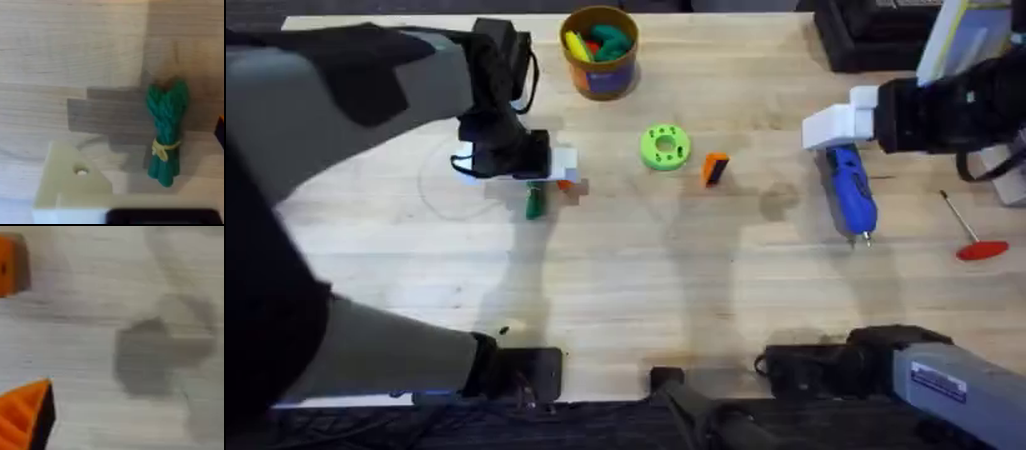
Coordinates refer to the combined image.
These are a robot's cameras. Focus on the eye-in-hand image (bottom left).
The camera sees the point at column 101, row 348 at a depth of 0.37 m.
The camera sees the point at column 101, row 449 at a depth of 0.38 m.
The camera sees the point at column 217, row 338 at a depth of 0.35 m.
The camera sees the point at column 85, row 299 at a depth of 0.36 m.
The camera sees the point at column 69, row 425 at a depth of 0.38 m.
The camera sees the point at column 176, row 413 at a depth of 0.36 m.
